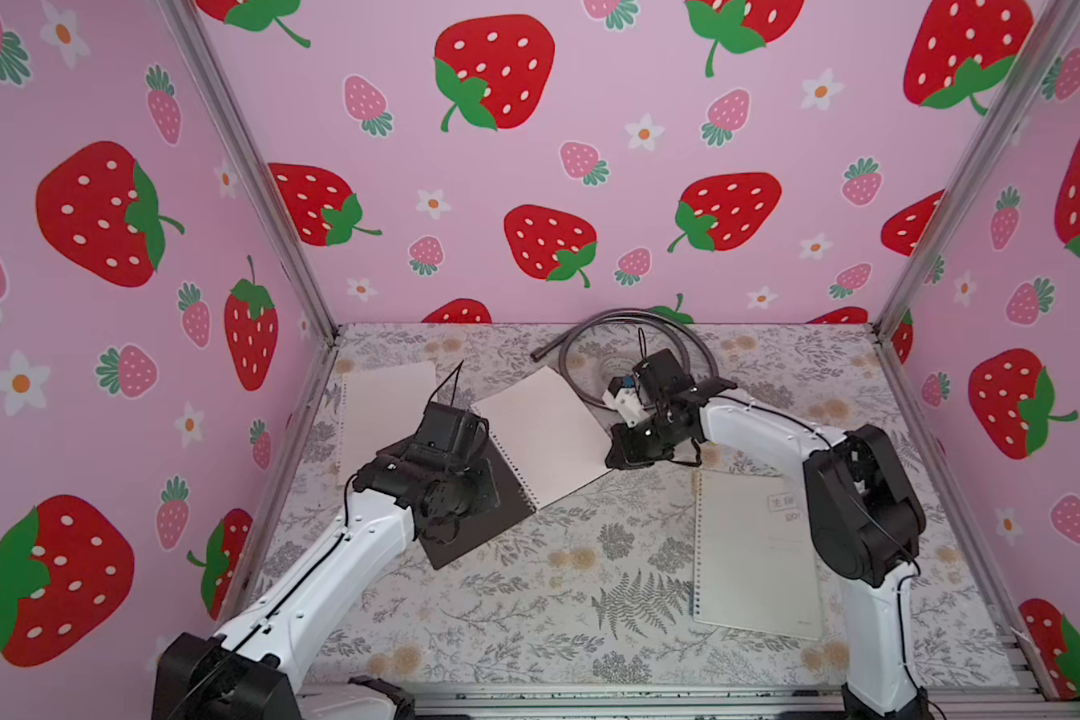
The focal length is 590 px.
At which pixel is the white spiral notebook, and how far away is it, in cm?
(738, 563), 100.8 cm
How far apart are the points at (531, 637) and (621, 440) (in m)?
0.312
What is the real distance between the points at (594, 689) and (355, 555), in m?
0.476
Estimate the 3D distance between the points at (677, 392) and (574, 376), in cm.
37.2
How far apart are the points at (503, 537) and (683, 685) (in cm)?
34.2
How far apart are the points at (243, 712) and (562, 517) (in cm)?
60.8
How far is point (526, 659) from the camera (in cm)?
82.7
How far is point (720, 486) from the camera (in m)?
0.996
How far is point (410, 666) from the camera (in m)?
0.823
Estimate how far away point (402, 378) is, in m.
1.152
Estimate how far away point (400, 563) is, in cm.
91.2
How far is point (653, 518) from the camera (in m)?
0.966
